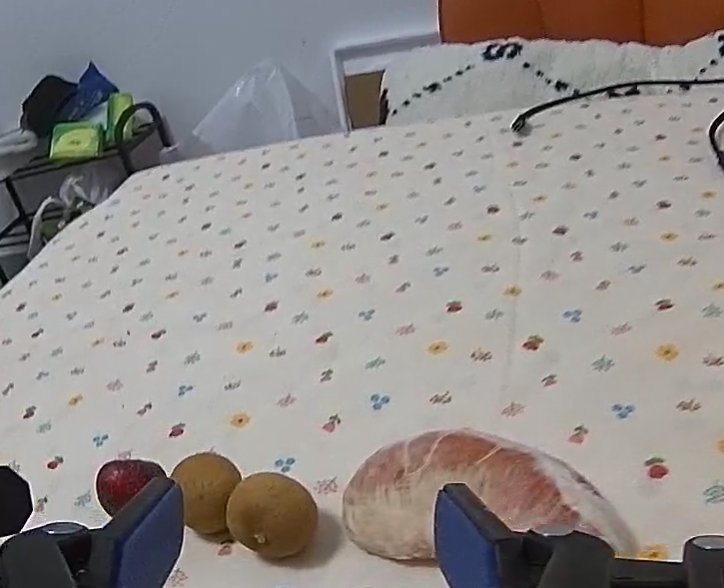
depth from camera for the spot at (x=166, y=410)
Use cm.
29.3 cm
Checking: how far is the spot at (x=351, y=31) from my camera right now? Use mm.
1662 mm
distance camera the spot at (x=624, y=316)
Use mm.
274 mm
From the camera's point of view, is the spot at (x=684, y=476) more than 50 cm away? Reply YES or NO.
NO
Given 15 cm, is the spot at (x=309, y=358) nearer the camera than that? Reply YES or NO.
NO
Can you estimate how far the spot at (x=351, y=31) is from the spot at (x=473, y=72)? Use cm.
94.7 cm
